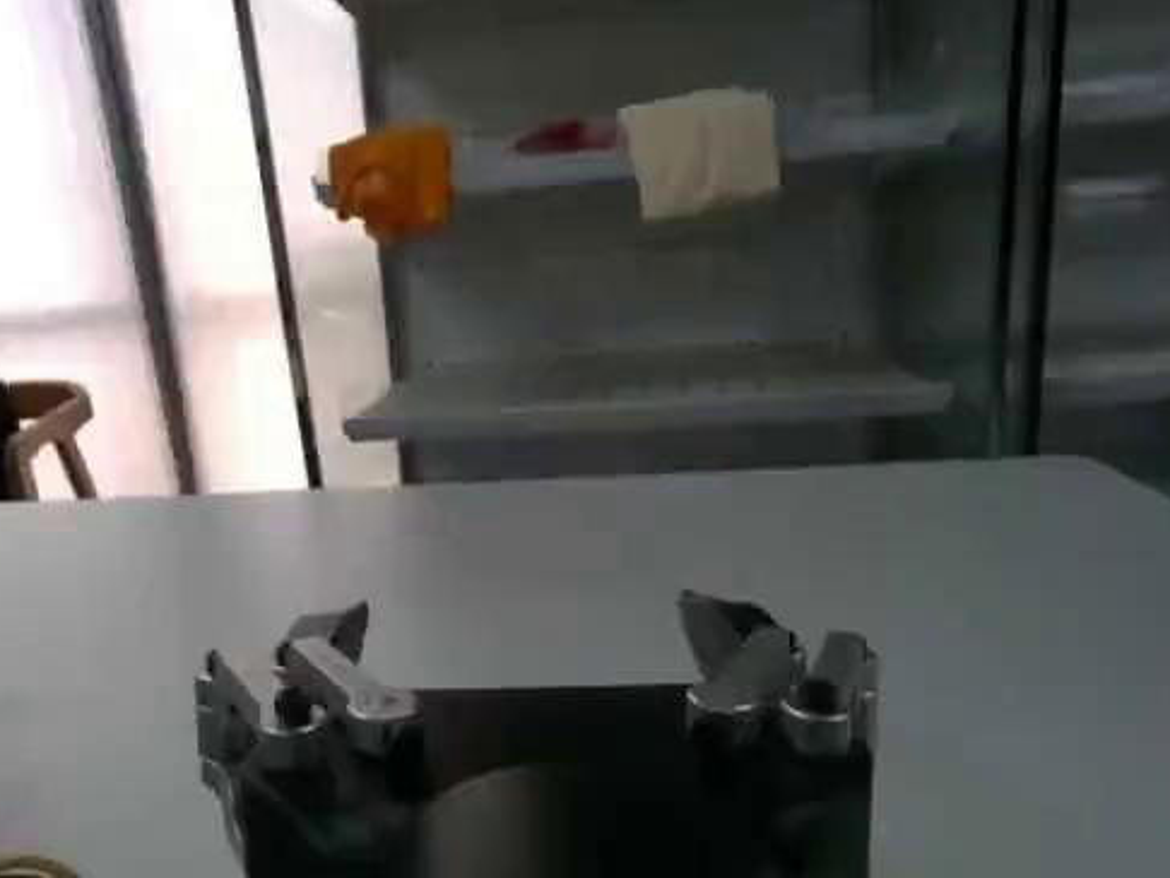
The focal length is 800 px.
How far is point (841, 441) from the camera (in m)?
1.457
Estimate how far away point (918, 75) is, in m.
1.215
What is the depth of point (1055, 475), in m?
0.571
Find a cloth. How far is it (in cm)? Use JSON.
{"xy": [706, 133], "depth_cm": 107.0}
